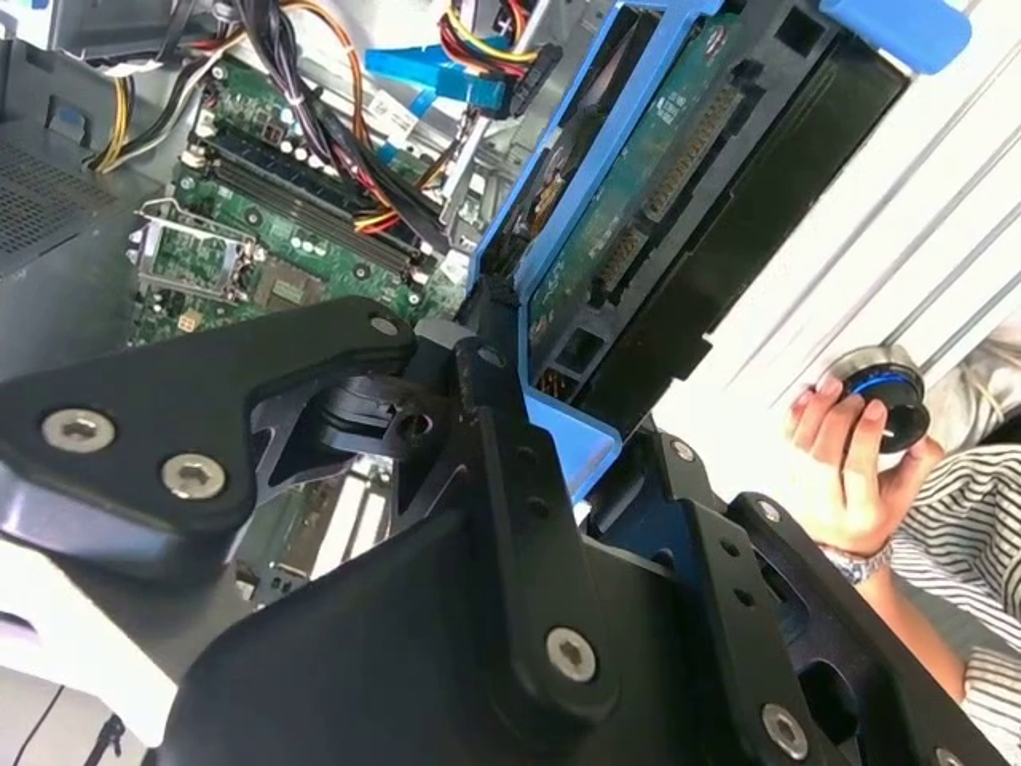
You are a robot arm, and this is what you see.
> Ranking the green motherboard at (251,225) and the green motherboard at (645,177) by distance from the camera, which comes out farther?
The green motherboard at (251,225).
